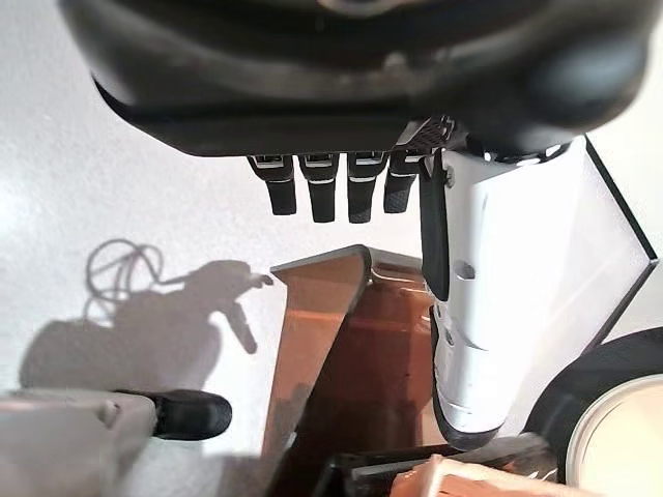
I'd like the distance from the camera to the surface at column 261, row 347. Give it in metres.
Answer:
The depth is 0.577m.
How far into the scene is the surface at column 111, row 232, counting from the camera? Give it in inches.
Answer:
Close to 20.3in.
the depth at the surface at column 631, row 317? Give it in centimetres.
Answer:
It's roughly 124.0cm from the lens.
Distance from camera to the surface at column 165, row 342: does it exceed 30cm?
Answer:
yes
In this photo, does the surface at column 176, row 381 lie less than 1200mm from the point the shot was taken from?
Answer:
yes
